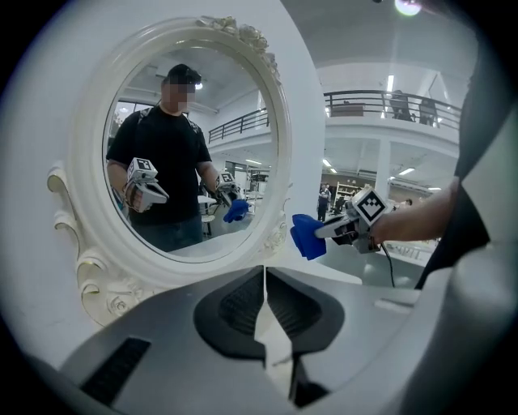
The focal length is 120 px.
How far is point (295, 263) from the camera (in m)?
0.485
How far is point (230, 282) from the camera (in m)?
0.074
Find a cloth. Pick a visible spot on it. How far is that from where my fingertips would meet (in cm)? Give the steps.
Where the fingertips would meet: at (269, 263), depth ~ 11.0 cm
Cloth: at (308, 237), depth ~ 32.7 cm
Forward = object depth - fingertip depth = 32.7 - 11.0 = 21.7 cm
Right of the fingertips ~ 12.7 cm
Down from the fingertips ~ 3.4 cm
Distance = sqrt(forward**2 + right**2 + down**2) = sqrt(21.7**2 + 12.7**2 + 3.4**2) = 25.4 cm
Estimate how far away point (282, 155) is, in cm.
42.8
